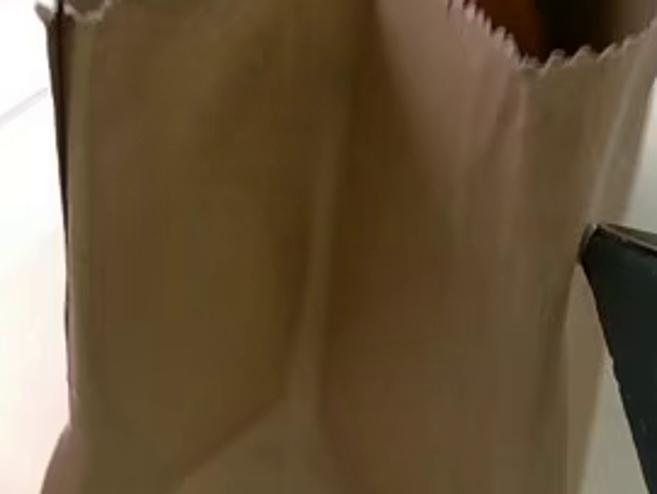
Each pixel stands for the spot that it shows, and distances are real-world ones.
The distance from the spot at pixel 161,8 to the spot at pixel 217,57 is 1 centimeter.
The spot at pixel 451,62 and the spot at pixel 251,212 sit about 4 centimeters from each other.
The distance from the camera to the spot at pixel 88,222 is 12 centimeters.
